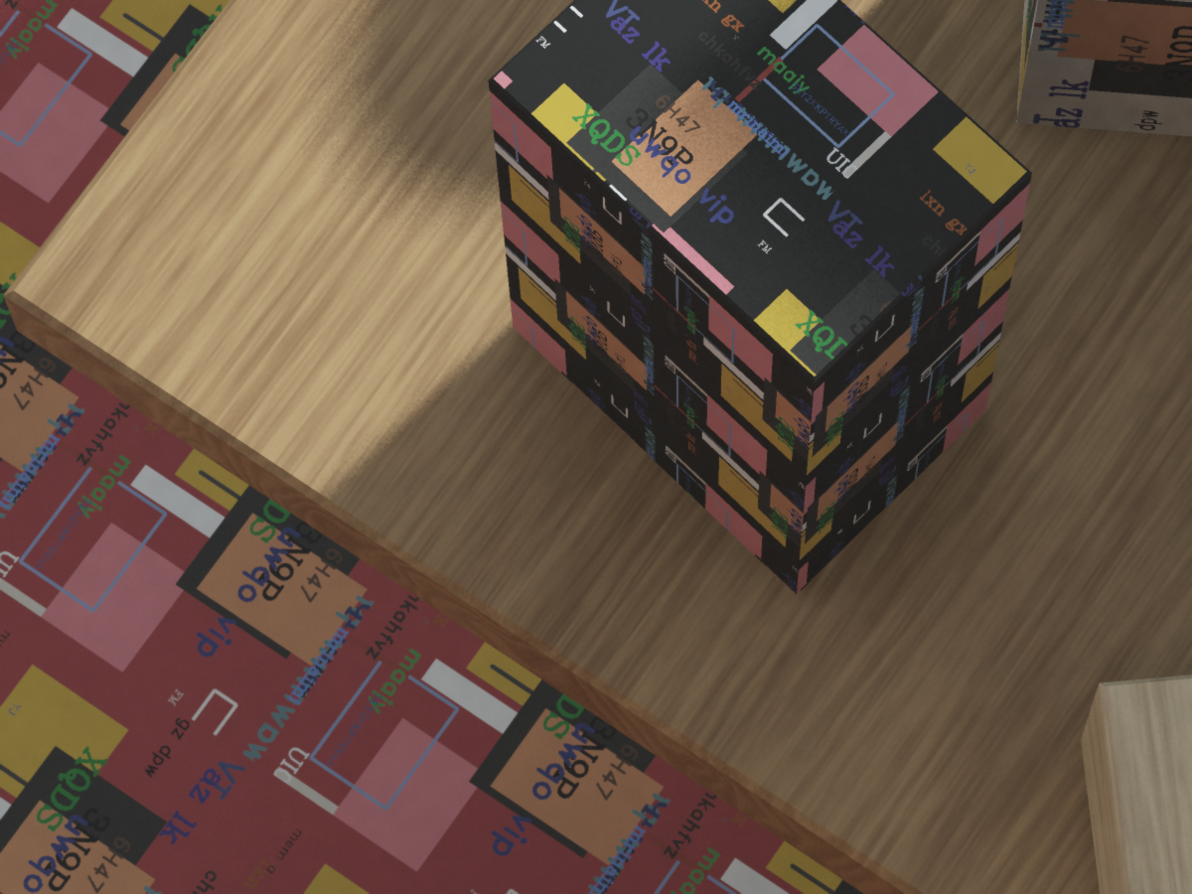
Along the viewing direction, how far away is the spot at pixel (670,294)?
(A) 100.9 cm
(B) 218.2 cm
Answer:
(A)
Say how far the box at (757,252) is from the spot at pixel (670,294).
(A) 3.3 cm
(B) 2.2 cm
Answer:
(A)
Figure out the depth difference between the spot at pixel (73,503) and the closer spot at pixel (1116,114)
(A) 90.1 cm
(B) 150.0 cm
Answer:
(A)
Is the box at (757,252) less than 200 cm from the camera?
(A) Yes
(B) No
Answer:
(A)
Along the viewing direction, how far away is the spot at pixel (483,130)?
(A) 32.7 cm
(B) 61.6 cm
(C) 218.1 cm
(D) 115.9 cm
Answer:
(D)
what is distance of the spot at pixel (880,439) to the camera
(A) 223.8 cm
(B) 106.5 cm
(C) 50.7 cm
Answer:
(B)
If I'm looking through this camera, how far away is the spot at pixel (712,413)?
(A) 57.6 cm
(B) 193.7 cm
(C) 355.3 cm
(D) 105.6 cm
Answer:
(D)
